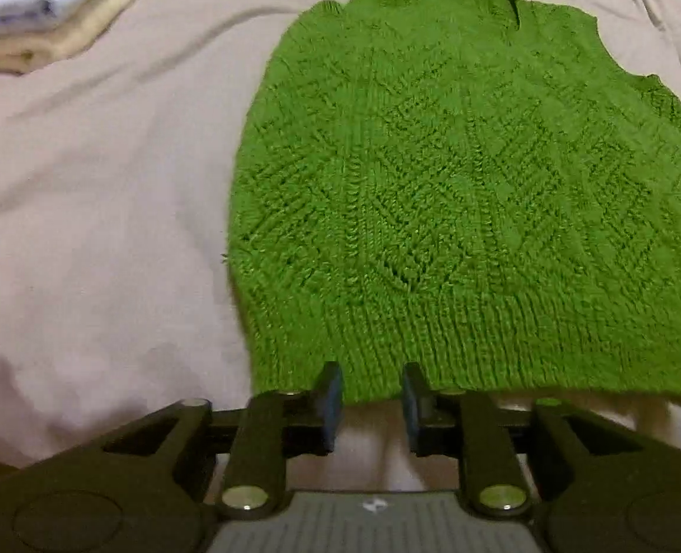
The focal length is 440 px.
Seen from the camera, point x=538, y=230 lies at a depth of 20.7 centimeters.
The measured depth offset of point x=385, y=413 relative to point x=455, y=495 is 12.3 centimeters.
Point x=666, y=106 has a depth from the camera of 31.3 centimeters.
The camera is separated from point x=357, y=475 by 17.8 centimeters.
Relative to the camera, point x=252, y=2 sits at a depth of 38.8 centimeters.
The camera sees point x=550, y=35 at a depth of 39.3 centimeters.
